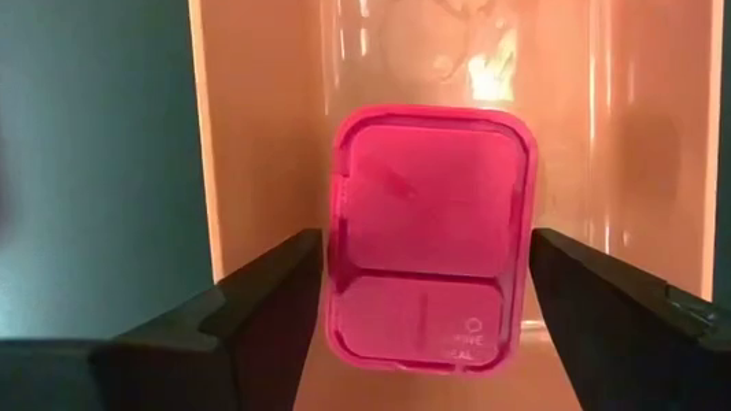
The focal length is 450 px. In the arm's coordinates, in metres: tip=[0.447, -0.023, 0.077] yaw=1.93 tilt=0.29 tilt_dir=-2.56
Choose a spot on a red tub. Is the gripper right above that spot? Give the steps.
Red tub: at (428, 240)
Where the gripper would land: (429, 246)
Error right in the picture ≈ -0.001 m
Error up in the picture ≈ 0.004 m
Picture right, in the arm's axes = (cos(yaw), sin(yaw)) = (cos(1.93), sin(1.93)) = (-0.352, 0.936)
Picture up, in the arm's axes = (-sin(yaw), cos(yaw)) = (-0.936, -0.352)
Move = error right × picture right + error up × picture up = -0.001 × (-0.352, 0.936) + 0.004 × (-0.936, -0.352) = (-0.003, -0.002) m
Target = tip + move = (0.447, -0.023) + (-0.003, -0.002) = (0.444, -0.025) m
Length of the move = √((-0.003)² + (-0.002)²) = 0.004 m
Lined up (within 0.02 m)? 0.004 < 0.02, so yes
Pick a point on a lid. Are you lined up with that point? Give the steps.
Lid: at (355, 259)
Where the gripper would land: (429, 246)
Error right in the picture ≈ -0.017 m
Error up in the picture ≈ -0.001 m
Picture right, in the arm's axes = (cos(yaw), sin(yaw)) = (cos(1.93), sin(1.93)) = (-0.352, 0.936)
Picture up, in the arm's axes = (-sin(yaw), cos(yaw)) = (-0.936, -0.352)
Move = error right × picture right + error up × picture up = -0.017 × (-0.352, 0.936) + (-0.001) × (-0.936, -0.352) = (0.007, -0.016) m
Target = tip + move = (0.447, -0.023) + (0.007, -0.016) = (0.454, -0.039) m
Length of the move = √(0.007² + (-0.016)²) = 0.017 m
Lined up (within 0.02 m)? 0.017 < 0.02, so yes
